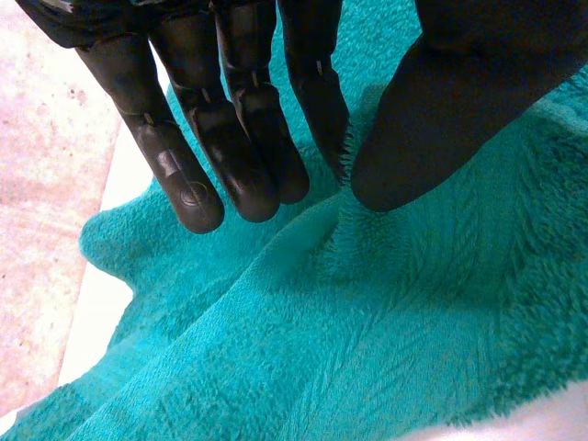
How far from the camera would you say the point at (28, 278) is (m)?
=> About 0.461 meters
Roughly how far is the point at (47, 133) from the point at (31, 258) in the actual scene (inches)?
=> About 7.2 inches
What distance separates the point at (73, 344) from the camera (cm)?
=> About 44.8 centimeters
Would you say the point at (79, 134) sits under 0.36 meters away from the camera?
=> Nope
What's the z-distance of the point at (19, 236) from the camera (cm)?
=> About 46.4 centimeters
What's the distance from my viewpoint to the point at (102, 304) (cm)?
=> About 39.5 centimeters
